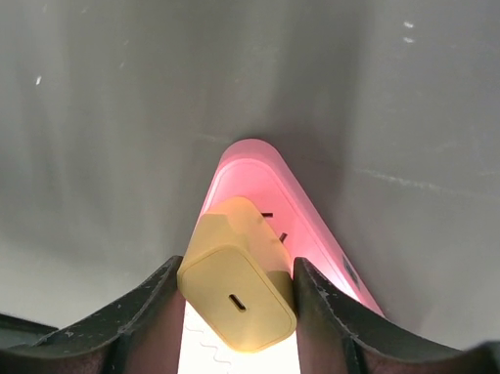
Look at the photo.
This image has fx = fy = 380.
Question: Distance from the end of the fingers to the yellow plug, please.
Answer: 2.9 centimetres

